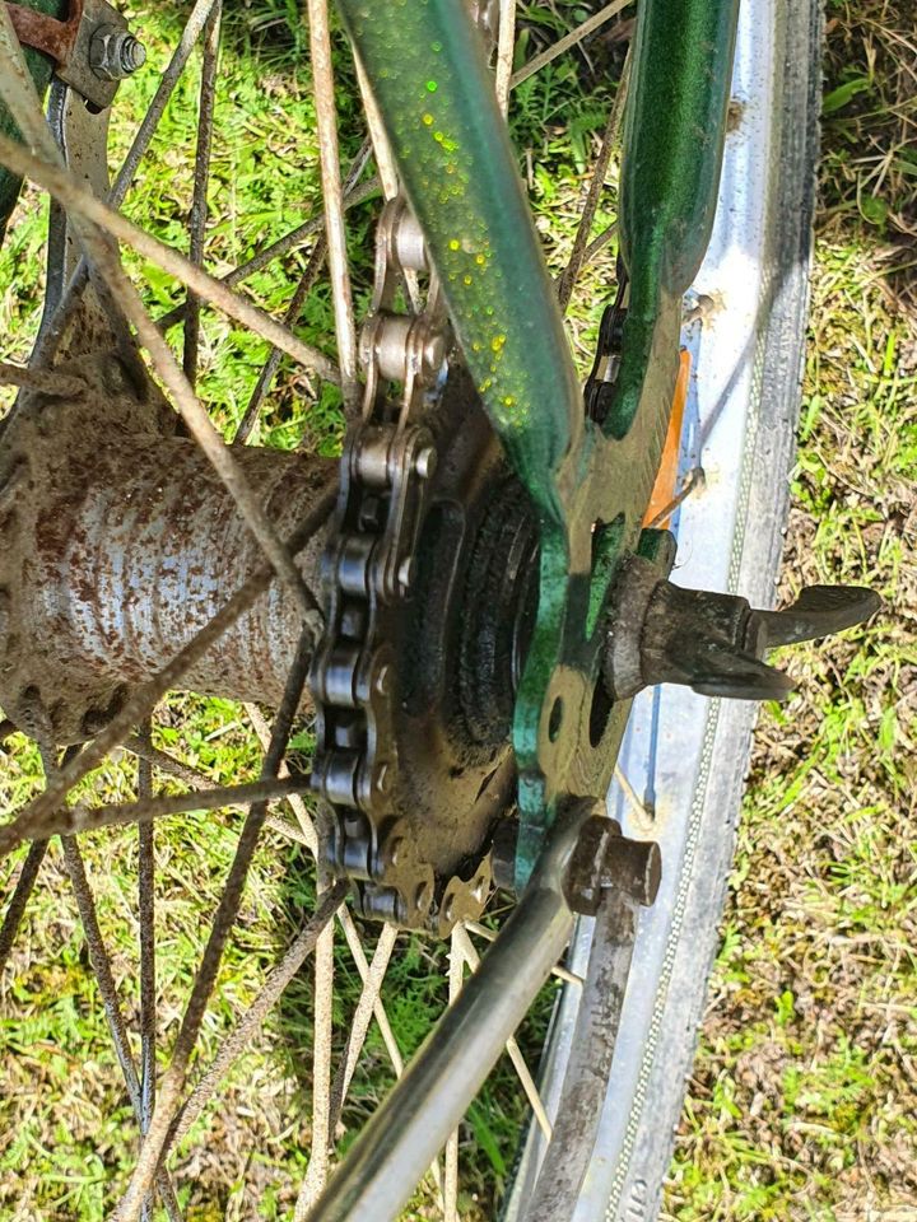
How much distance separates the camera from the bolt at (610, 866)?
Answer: 21.4 centimetres
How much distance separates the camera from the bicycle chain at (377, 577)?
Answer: 20.5 centimetres
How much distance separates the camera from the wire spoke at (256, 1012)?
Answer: 23.9 centimetres
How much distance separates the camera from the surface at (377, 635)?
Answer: 21.0 centimetres
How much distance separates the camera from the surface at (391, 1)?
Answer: 17.7 centimetres
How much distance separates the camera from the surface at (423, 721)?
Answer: 22.0 centimetres
